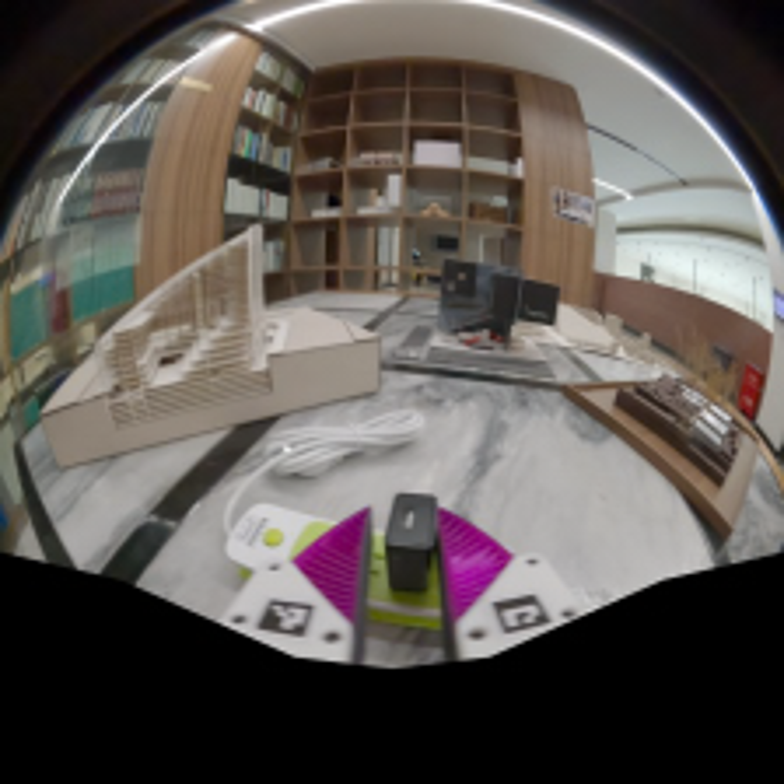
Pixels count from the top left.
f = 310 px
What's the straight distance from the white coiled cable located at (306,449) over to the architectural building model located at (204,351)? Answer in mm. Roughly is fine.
176
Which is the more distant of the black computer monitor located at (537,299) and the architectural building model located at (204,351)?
black computer monitor
